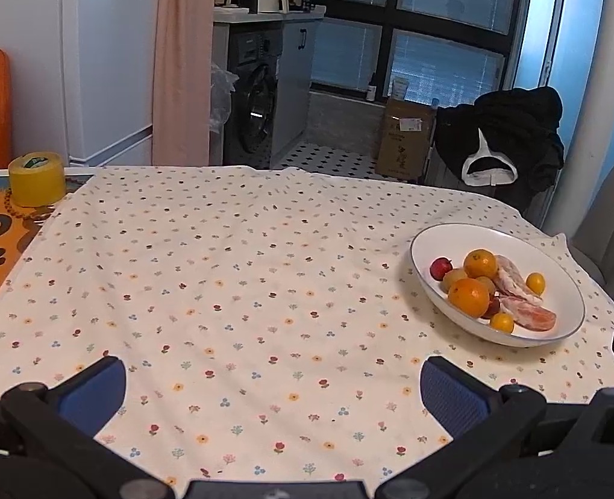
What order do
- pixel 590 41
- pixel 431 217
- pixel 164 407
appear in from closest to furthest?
pixel 164 407 → pixel 431 217 → pixel 590 41

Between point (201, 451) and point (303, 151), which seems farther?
point (303, 151)

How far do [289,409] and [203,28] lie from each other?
1275 mm

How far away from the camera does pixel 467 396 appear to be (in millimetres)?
105

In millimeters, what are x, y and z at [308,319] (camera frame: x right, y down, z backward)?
(2, 63, -406)

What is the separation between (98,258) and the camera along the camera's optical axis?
1.359ft

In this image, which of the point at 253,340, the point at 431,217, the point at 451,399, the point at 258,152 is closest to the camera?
the point at 451,399

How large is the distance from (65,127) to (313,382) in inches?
37.25

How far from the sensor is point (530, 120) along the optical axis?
1232 mm

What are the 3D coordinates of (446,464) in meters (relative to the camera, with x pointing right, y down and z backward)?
(0.024, 0.036, -0.067)

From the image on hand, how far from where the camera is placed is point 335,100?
2859 mm

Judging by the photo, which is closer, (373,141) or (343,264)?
(343,264)

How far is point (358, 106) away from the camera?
282.2cm

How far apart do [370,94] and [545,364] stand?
266.6 centimetres

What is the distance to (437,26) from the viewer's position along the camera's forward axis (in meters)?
2.524

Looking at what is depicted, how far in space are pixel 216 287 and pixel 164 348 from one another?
0.093 meters

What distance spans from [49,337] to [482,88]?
2.942m

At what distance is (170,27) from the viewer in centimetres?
115.3

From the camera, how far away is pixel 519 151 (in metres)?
1.245

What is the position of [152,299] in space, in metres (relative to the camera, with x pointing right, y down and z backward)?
(-0.141, 0.046, -0.393)

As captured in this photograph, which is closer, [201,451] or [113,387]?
[113,387]

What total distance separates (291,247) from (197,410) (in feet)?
0.796

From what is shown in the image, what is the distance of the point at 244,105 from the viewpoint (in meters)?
1.865
